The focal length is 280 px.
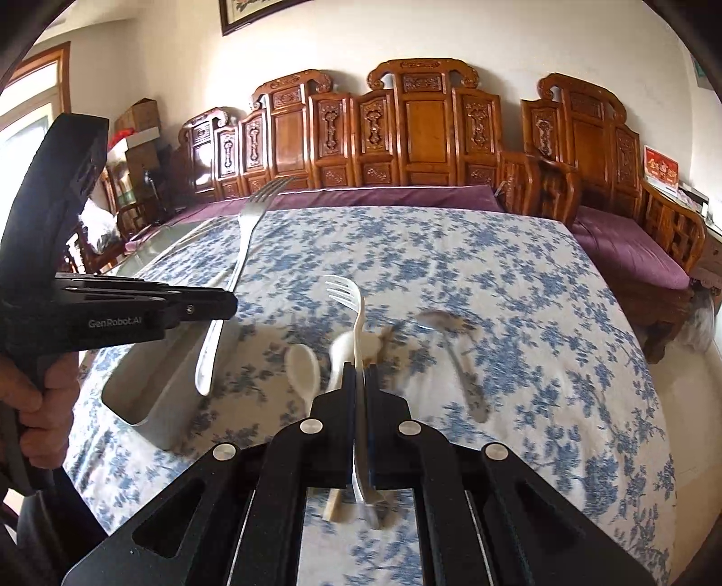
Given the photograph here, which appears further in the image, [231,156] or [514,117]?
[231,156]

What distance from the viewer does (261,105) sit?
1.182 metres

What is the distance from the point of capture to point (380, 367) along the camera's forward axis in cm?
28.6

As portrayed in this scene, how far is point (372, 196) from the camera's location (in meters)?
1.073

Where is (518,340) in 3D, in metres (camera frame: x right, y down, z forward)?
(0.185, 0.042, 0.285)

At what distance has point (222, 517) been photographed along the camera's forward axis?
0.151ft

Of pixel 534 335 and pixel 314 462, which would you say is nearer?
pixel 314 462

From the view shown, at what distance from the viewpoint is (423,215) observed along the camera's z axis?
590 millimetres

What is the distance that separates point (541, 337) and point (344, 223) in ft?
1.504

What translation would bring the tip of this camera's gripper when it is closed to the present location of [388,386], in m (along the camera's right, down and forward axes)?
(0.028, 0.045, 0.138)

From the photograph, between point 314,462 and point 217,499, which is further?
point 314,462

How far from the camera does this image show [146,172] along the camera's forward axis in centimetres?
127.3

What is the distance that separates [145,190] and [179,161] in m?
0.324

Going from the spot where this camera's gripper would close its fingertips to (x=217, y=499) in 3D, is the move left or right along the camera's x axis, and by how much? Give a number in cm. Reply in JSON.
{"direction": "left", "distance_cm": 3.5}

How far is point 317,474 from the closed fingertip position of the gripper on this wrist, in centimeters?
6.6

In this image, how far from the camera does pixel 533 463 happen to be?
0.573 feet

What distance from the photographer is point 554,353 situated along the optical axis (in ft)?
0.851

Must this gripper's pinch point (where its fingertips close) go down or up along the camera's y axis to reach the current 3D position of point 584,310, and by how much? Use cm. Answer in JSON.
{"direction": "up", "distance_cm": 2.7}

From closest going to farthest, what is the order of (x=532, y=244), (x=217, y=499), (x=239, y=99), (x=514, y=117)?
(x=217, y=499), (x=532, y=244), (x=514, y=117), (x=239, y=99)

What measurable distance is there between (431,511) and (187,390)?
0.285 metres

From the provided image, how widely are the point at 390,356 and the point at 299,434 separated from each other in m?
0.228

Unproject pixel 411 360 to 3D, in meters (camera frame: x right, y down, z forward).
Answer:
(0.055, 0.060, 0.287)

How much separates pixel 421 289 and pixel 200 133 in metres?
1.866

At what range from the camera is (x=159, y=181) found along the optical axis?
1379 millimetres

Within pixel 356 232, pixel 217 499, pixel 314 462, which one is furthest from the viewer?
pixel 356 232

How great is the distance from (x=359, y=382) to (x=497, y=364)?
8.20 inches

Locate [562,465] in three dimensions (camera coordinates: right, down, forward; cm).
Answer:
(17.7, 14.2, 16.3)
